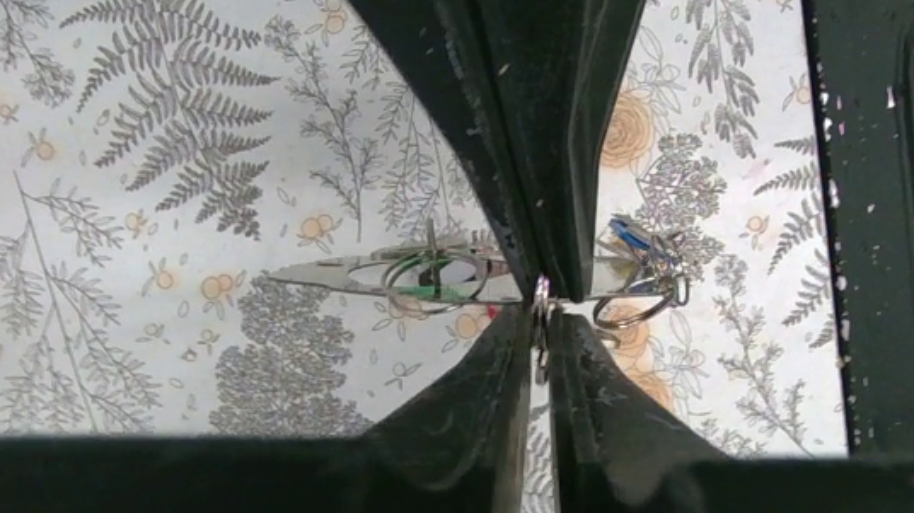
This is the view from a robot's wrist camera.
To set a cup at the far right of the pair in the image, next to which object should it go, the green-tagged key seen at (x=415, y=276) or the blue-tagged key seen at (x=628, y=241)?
the blue-tagged key

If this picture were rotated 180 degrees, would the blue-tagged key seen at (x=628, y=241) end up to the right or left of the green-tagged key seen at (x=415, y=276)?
left

